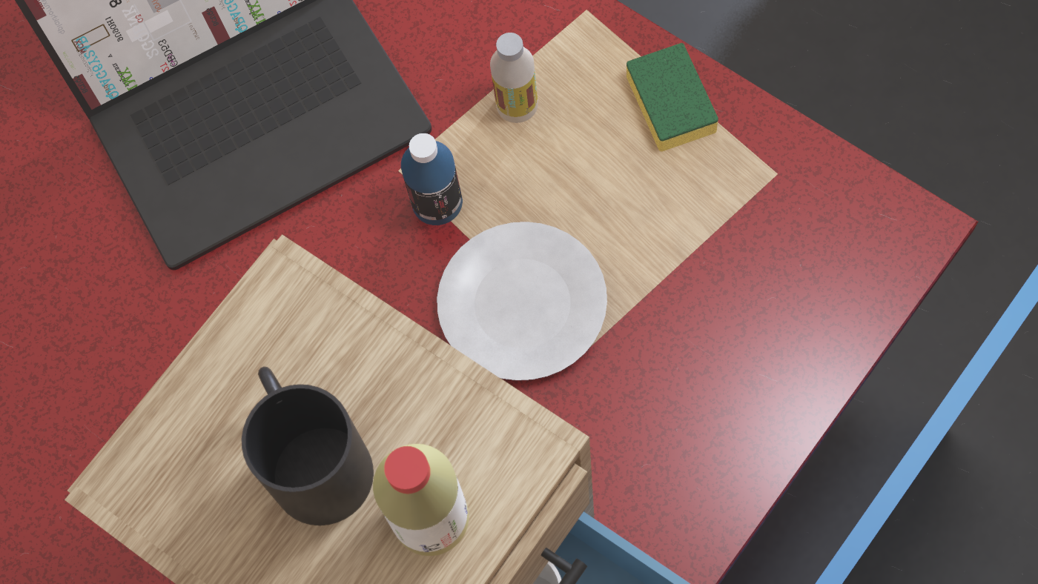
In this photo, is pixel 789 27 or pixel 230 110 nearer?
pixel 230 110

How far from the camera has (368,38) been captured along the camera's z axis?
1874 millimetres

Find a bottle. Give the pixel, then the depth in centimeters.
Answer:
(431,180), 168.7 centimeters

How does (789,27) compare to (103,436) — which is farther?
(789,27)

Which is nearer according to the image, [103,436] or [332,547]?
[332,547]

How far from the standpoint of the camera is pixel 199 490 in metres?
1.177

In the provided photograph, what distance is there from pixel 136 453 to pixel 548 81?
83.2 centimetres

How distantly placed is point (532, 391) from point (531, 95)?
1.164 feet

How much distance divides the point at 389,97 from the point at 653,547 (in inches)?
24.80

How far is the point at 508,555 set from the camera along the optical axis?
117.8 cm

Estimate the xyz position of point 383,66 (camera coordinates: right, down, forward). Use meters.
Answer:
(-0.166, -0.277, 1.858)

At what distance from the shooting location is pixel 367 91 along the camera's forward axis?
184.6 centimetres

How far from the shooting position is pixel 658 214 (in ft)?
5.819

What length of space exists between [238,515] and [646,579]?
38.0cm

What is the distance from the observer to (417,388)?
3.928ft

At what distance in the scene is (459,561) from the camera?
1.144m

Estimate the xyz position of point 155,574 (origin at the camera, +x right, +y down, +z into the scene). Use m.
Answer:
(-0.396, 0.308, 1.650)

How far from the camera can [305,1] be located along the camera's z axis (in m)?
1.892
